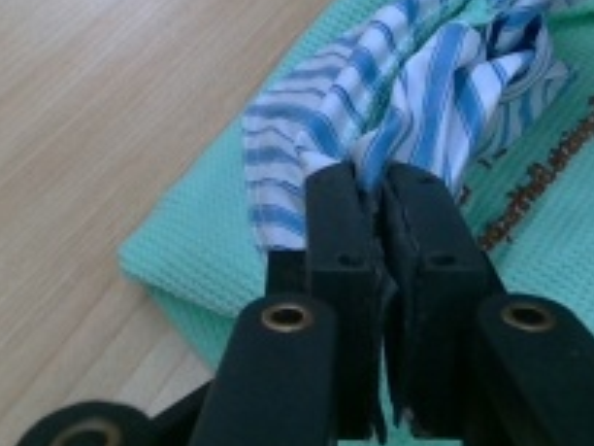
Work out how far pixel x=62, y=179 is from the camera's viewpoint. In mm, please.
199 mm
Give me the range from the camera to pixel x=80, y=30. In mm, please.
229 mm
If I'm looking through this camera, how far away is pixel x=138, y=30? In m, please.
0.226 m
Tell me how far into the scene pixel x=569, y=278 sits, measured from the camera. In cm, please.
16.9 cm
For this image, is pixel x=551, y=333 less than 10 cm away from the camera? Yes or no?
yes
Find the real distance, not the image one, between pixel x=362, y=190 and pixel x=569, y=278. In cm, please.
9.5 cm
